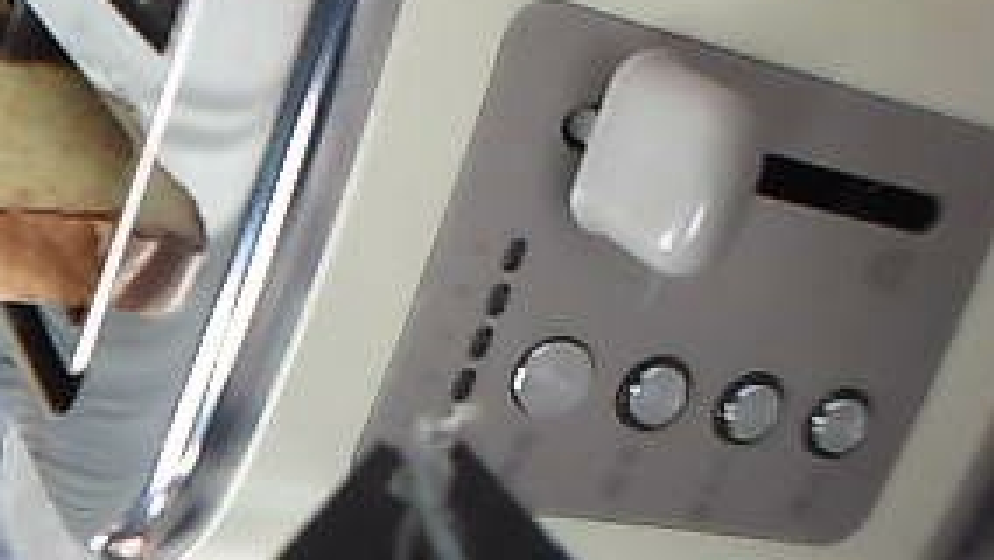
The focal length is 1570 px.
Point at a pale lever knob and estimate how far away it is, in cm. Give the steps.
Pixel: (673, 152)
Endpoints: (620, 245), (714, 81)
Apparent size = √((714 - 620)² + (245 - 81)²) = 189 px
Physical size ≈ 2.7 cm
Distance from the camera = focal length · physical size / apparent size = 1570 · 2.7 / 189 = 22.4 cm
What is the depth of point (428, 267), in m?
0.235
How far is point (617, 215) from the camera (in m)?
0.227
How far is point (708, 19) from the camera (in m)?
0.244
